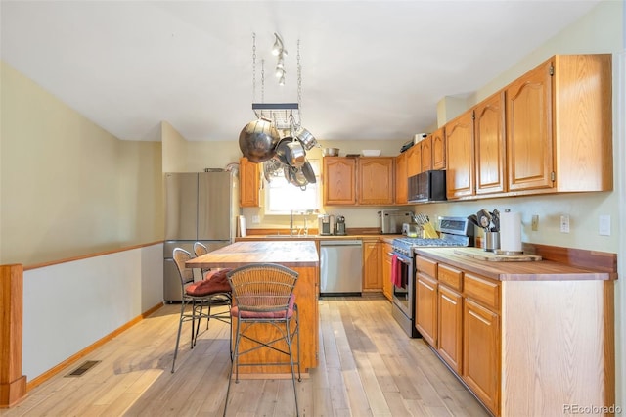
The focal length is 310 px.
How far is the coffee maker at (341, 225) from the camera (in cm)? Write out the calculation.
Endpoints: (340, 215), (340, 235)
Real size ≈ 32.7 cm
Apparent size = 235 − 215 = 20 px
Depth = focal length × real size ÷ apparent size = 310 × 32.7 ÷ 20 = 506.9 cm
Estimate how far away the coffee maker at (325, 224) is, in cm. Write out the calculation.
Endpoints: (326, 214), (326, 235)
Real size ≈ 34.8 cm
Apparent size = 235 − 214 = 21 px
Depth = focal length × real size ÷ apparent size = 310 × 34.8 ÷ 21 = 513.7 cm
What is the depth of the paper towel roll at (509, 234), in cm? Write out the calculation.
Endpoints: (510, 211), (511, 252)
Real size ≈ 30.8 cm
Apparent size = √((511 − 510)² + (252 − 211)²) = 41 px
Depth = focal length × real size ÷ apparent size = 310 × 30.8 ÷ 41 = 232.9 cm
